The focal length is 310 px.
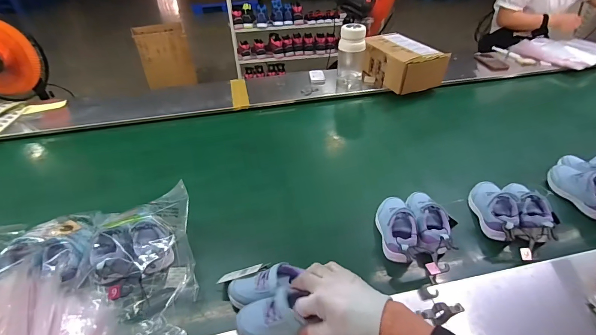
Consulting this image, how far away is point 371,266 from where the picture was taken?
0.63 meters

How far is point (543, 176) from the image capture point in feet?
2.54

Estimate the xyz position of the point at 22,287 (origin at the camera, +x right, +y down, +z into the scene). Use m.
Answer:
(-0.310, 0.136, 0.344)

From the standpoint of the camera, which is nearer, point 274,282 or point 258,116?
point 274,282

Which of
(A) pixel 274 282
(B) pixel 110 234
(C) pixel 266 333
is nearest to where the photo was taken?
(C) pixel 266 333

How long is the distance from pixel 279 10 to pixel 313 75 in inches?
45.11

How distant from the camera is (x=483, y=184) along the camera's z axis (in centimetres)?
70.4

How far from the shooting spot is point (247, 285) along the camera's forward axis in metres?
0.53

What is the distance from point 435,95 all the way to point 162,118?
0.98 metres

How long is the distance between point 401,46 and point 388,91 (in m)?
0.18

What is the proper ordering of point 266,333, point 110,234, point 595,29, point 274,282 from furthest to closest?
point 595,29 > point 110,234 > point 274,282 > point 266,333

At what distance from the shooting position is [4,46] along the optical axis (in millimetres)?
1105

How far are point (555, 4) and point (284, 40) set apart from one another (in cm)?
152.8

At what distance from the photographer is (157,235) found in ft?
1.97

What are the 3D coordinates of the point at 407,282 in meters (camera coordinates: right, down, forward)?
(0.211, 0.220, 0.587)

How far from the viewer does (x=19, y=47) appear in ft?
3.71

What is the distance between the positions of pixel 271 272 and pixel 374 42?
1.02 metres

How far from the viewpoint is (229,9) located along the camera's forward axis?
80.24 inches

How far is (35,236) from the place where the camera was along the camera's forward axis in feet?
1.92

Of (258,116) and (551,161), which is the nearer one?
(551,161)

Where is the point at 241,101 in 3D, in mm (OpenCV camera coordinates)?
(-203, -236, 1089)

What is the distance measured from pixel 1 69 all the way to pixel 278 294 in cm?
139.2

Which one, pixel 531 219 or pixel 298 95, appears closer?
pixel 531 219
